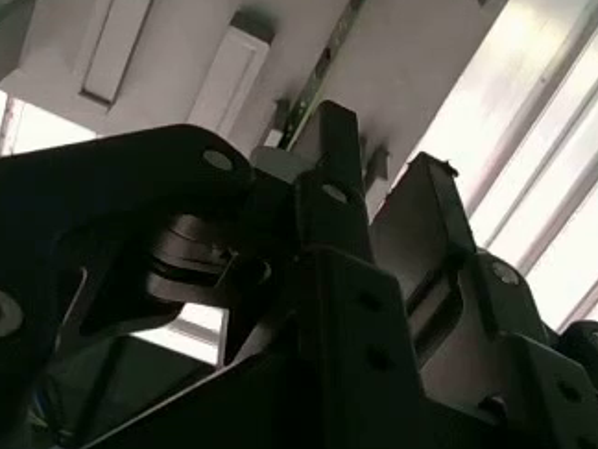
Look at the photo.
Between the point at 227,45 and the point at 556,209, which is further from where the shot was taken?
The point at 556,209.
Quick sanity check: the point at 574,292 more than 0.2 meters out from the camera?
Yes.
Need the closer of the point at 148,257 and the point at 362,111 to the camera.
The point at 148,257.
Looking from the camera, how much further away is the point at 362,21 than the point at 185,431?
Roughly 0.202 meters.
how far is it the point at 148,257 to the point at 227,45
Roughly 0.180 meters.
How far would I have to move to get from the point at 362,21 to the point at 185,431 in a straight line?
Roughly 0.227 meters.
